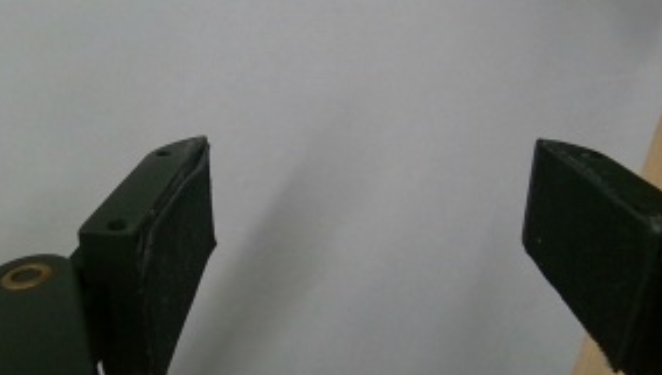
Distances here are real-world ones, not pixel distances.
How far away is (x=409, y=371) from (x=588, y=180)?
0.088 meters

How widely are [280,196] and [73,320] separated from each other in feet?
0.327

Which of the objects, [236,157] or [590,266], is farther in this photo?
[236,157]

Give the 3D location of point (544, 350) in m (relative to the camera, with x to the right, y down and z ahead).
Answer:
(0.066, 0.050, 0.159)

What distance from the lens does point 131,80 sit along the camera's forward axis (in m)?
0.159

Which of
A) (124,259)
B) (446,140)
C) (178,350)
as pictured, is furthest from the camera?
(446,140)

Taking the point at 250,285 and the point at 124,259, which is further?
the point at 250,285

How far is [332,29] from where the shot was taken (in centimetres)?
17.6

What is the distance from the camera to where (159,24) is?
16.6cm

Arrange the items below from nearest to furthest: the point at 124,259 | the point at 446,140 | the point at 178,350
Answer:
the point at 124,259, the point at 178,350, the point at 446,140

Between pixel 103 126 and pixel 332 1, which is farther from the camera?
pixel 332 1

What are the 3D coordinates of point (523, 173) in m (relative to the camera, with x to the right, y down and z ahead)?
(0.065, -0.005, 0.174)

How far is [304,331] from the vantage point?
5.85 inches

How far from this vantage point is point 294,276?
15.2 centimetres

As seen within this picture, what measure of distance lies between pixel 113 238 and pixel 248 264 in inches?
3.30

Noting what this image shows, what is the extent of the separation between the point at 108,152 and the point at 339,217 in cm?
7.4

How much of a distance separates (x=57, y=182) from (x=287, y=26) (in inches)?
3.53

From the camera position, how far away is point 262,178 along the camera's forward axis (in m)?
0.158

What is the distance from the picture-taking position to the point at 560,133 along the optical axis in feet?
0.592

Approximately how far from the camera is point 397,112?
0.172 m

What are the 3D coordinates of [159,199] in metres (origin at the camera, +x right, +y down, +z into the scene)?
(-0.027, 0.002, 0.078)

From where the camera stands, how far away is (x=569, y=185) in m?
0.091

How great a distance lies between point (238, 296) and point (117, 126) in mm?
65
